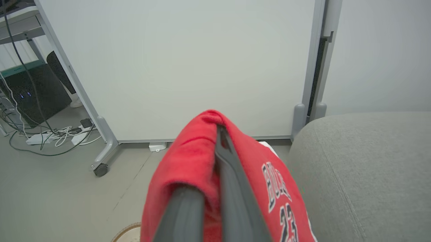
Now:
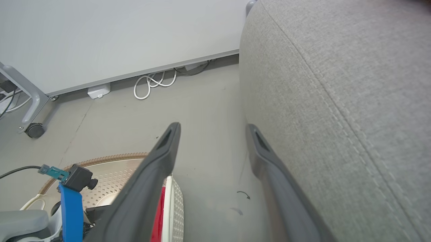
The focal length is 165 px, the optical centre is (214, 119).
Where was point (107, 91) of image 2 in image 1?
[163, 147]
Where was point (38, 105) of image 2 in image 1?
[109, 149]
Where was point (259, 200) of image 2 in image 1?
out of view
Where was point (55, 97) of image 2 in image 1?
[121, 143]
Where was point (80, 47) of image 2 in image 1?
[158, 115]
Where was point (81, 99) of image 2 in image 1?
[141, 150]
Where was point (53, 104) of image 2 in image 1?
[118, 148]
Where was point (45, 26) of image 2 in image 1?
[139, 98]
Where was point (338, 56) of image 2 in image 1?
[374, 219]
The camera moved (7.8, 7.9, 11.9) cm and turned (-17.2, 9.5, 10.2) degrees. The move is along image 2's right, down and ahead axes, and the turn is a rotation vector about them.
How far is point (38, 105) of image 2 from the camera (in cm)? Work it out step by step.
In image 1: (109, 149)
Lens distortion: too large to triangulate
Depth ~ 67.9 cm
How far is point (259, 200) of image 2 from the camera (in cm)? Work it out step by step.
In image 1: out of view, so can't triangulate
Depth ~ 38.9 cm
